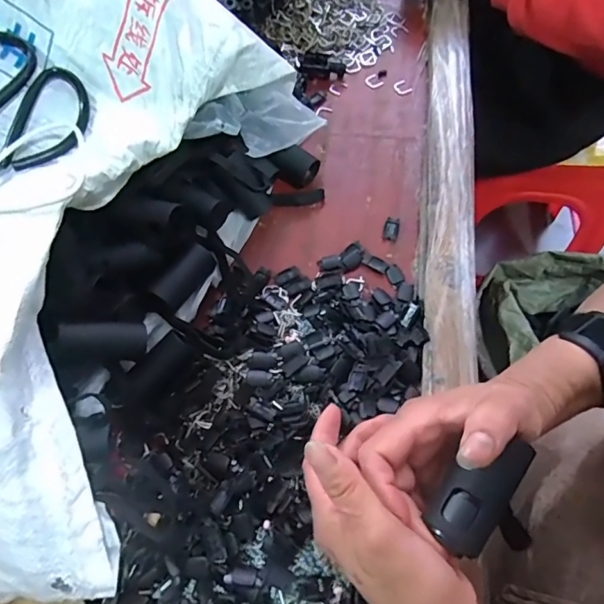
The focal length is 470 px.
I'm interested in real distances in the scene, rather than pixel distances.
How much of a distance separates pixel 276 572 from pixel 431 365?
189 mm

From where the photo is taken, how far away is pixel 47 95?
38.6 cm

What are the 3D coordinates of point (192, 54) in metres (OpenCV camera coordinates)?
(-0.091, -0.204, 0.390)

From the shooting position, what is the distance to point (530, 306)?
876 millimetres

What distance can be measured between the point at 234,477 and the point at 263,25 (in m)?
0.52

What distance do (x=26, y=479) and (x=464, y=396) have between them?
24.6 cm

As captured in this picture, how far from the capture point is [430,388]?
1.224 feet

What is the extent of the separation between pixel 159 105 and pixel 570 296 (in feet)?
2.61

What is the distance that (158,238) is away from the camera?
40.1 centimetres

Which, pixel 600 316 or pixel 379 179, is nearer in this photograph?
pixel 600 316

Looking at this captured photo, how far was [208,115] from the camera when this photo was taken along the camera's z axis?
421mm

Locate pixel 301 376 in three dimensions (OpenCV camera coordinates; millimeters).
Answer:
(-1, 60, 382)

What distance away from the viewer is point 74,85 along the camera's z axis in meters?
0.39

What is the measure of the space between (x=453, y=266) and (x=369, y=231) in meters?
0.09

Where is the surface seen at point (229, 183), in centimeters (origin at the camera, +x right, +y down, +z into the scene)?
(-6.6, -10.9, 43.4)

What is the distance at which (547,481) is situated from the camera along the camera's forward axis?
37.7 centimetres

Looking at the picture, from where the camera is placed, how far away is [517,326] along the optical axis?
747mm

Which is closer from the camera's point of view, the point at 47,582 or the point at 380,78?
the point at 47,582

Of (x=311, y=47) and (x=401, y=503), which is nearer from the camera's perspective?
(x=401, y=503)

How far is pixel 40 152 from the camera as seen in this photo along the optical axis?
380 mm

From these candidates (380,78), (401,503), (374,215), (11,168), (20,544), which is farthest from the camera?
(380,78)

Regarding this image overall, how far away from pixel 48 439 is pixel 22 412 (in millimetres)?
22

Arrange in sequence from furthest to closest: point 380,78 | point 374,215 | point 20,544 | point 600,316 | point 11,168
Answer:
point 380,78 → point 374,215 → point 11,168 → point 600,316 → point 20,544
